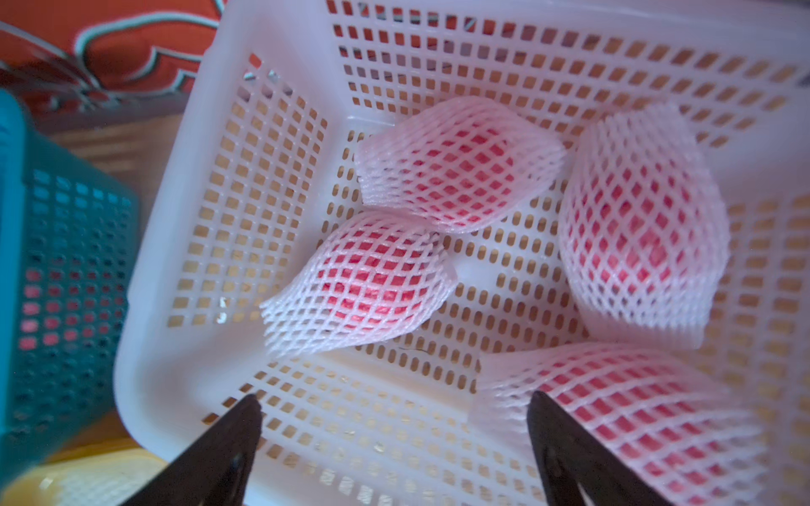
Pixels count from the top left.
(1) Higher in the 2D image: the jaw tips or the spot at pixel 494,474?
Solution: the jaw tips
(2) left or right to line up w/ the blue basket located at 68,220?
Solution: left
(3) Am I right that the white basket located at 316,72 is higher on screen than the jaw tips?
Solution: yes
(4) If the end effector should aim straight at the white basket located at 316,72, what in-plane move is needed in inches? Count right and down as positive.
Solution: -2, -4
